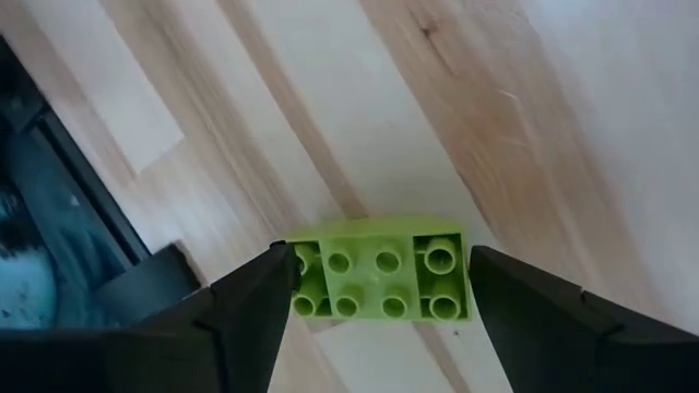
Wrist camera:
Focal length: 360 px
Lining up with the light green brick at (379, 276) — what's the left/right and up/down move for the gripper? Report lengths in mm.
left 1, down 5
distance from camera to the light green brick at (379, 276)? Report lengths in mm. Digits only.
109
